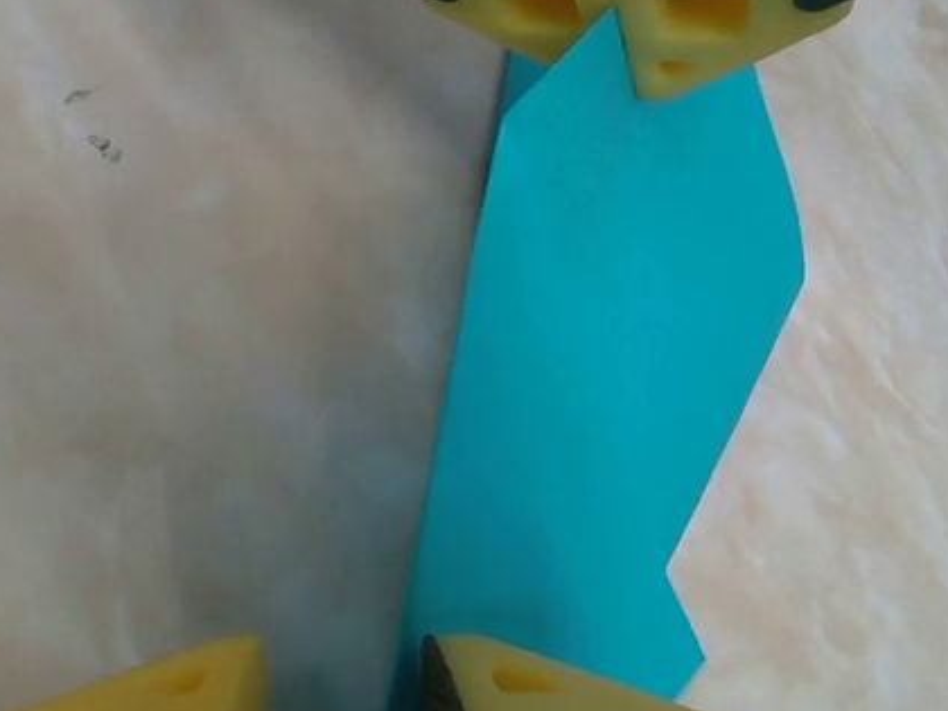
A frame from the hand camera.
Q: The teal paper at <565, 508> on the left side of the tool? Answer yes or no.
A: No
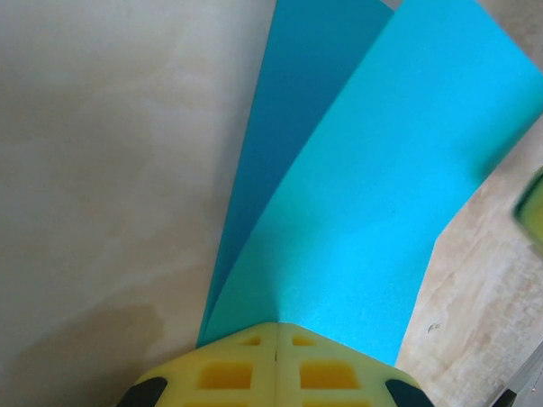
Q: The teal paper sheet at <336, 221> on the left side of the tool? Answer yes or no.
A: No
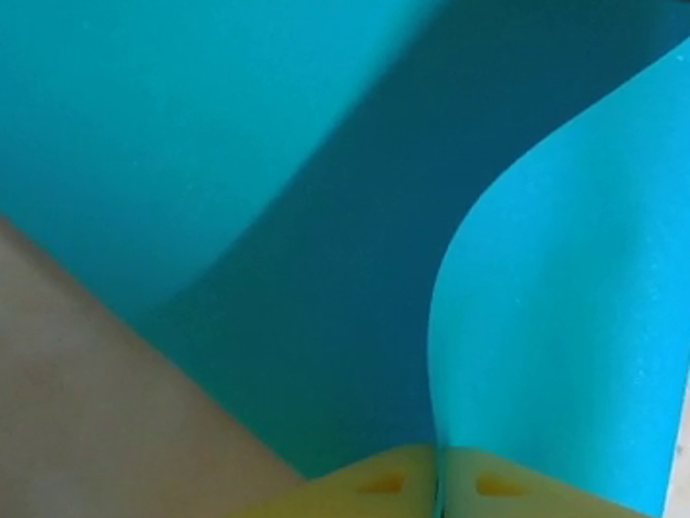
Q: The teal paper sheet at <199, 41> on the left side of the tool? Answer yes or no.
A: Yes
